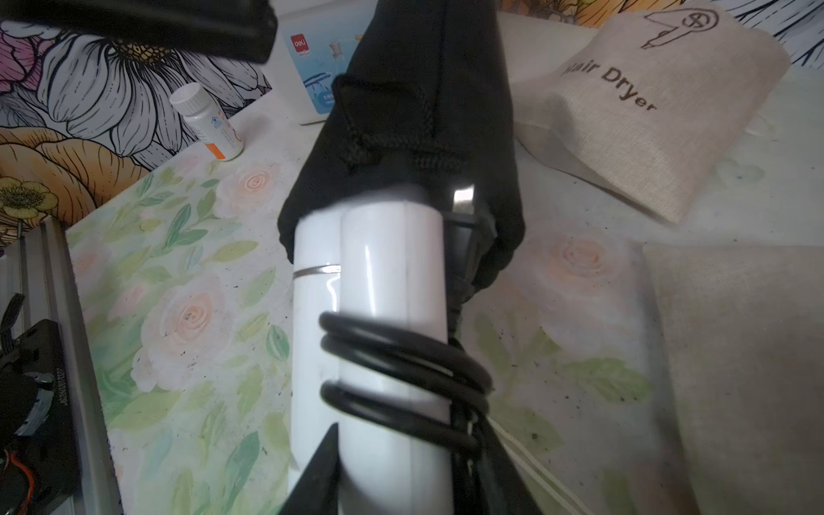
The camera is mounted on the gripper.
Query: Can you tell how far the small white bottle is from the camera? Answer in m. Return JSON.
Result: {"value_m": 0.334}
Query: Which is further into the scene, the black cloth or the beige pouch near 633,119? Return JSON.
Result: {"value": "beige pouch"}
Query: The small white bottle — how wide is it in reality? Answer in m. Return JSON.
Result: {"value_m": 0.042}
Query: Tell me the distance between the black cloth near 419,124 and the beige pouch near 633,119. Answer in m. Return JSON.
Result: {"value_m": 0.210}
